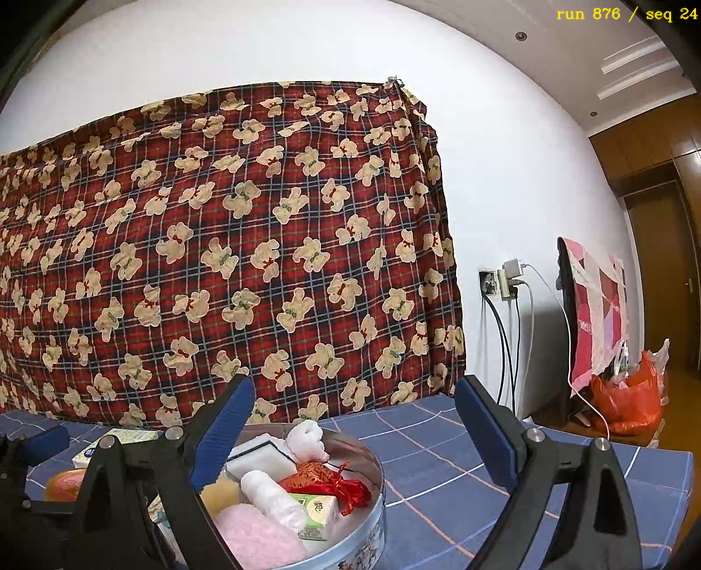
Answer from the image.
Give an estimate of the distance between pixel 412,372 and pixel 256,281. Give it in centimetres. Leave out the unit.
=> 38.7
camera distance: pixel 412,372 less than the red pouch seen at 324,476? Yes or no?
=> No.
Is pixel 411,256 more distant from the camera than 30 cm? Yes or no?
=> Yes.
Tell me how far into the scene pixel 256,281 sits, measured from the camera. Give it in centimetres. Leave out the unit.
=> 47.7
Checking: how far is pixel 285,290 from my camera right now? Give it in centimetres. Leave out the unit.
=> 50.9
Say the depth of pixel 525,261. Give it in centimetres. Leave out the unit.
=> 77.8
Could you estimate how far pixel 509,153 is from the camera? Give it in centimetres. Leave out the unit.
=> 82.9
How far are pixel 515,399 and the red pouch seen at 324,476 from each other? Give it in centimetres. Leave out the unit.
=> 72.4
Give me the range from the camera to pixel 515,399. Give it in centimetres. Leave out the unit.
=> 70.2
